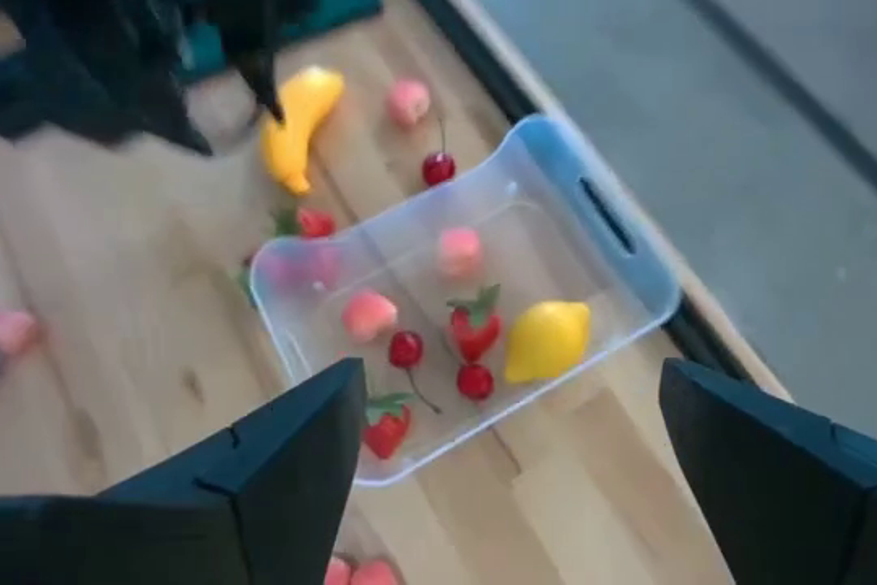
**Imagine a barrier running down the right edge of the frame. Which would be nearer to it sideways, the oval lemon or the banana?**
The oval lemon

**In the camera image, if the gripper moves a little to the right, is it moving away from or toward the banana?**
Away from

**Rotate the picture 90 degrees clockwise: which edge, top or bottom, is the tupperware now closer to?**
Bottom

**Suppose the tupperware stays put and the gripper edges left from the camera's view. Does the gap between them shrink?**
No

**Reading the photo as a north-up map, which of the oval lemon or the banana would you reach first when walking in from its northern edge?**
The banana

